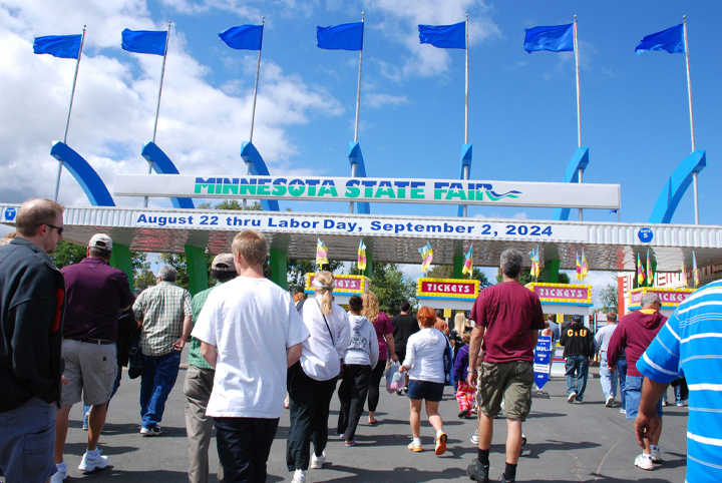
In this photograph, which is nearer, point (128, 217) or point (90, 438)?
point (90, 438)

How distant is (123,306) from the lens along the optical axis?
15.1 feet

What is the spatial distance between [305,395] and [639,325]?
4.29 metres

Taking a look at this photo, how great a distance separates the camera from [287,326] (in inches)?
114

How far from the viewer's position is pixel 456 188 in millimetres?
18766

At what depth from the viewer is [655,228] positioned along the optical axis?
55.4 ft

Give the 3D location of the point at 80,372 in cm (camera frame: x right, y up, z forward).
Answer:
(-249, -116, 433)

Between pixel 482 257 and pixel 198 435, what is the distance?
20937 millimetres

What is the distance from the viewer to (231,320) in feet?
9.16

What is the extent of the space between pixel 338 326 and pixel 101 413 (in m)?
2.28

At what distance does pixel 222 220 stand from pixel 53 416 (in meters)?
16.2

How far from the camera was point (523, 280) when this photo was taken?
5109cm

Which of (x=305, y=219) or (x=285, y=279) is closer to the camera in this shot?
(x=305, y=219)

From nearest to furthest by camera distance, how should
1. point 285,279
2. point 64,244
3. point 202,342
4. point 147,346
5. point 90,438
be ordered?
point 202,342
point 90,438
point 147,346
point 285,279
point 64,244

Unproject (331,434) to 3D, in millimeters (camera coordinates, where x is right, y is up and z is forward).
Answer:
(-386, -2519, 6359)

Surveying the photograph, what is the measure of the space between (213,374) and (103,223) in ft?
55.6

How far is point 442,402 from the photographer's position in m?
9.66

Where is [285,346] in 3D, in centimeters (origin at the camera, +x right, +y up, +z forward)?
(-45, -63, 292)

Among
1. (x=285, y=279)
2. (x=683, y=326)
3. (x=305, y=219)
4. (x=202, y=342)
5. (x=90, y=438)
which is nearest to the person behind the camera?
(x=683, y=326)

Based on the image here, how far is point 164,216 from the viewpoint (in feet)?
60.3

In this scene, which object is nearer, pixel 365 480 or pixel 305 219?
pixel 365 480

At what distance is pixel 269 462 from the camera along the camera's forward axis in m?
4.93

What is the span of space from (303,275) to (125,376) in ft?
162
